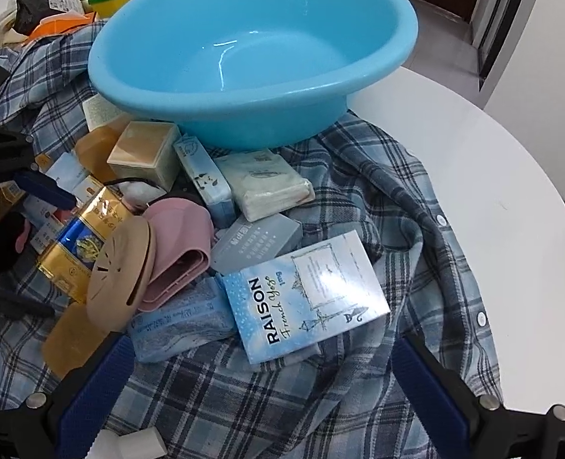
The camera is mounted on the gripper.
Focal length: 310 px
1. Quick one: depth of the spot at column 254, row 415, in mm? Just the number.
183
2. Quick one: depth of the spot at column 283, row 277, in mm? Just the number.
177
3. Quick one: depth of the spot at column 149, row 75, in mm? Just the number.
291
